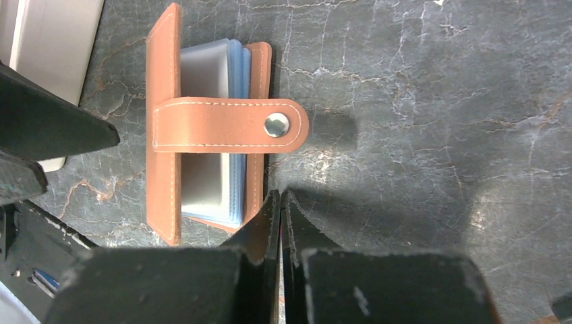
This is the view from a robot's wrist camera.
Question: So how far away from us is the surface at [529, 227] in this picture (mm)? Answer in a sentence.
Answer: The distance from the camera to the surface at [529, 227] is 106 mm.

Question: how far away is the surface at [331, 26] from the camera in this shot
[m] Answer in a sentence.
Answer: Relative to the camera, the surface at [331, 26] sits at a depth of 0.136 m.

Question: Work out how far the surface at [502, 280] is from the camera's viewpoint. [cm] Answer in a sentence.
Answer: The range from the camera to the surface at [502, 280] is 11.1 cm.

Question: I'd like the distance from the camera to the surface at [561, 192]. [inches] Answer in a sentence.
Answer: The estimated depth of the surface at [561, 192] from the camera is 4.0 in.

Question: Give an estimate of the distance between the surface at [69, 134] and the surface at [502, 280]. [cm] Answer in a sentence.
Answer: The distance from the surface at [69, 134] to the surface at [502, 280] is 23.7 cm.

